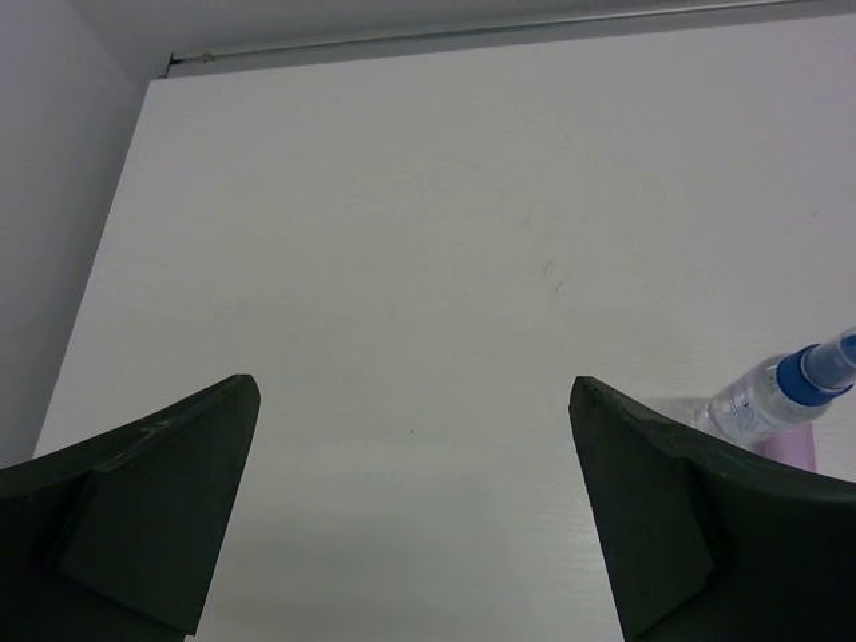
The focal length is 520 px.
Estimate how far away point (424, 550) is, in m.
0.293
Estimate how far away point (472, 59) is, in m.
0.441
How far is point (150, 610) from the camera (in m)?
0.095
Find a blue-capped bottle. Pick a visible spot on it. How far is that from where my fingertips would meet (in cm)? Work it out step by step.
Where the fingertips would meet: pixel (410, 385), depth ≈ 14.9 cm
Blue-capped bottle: pixel (789, 388), depth ≈ 21.1 cm
Ahead = object depth − fingertip depth = 21.1 − 14.9 = 6.2 cm
Right of the fingertips ≈ 15.2 cm
Down from the fingertips ≈ 0.8 cm
Straight-line distance = √(ahead² + right² + down²) = √(6.2² + 15.2² + 0.8²) = 16.4 cm
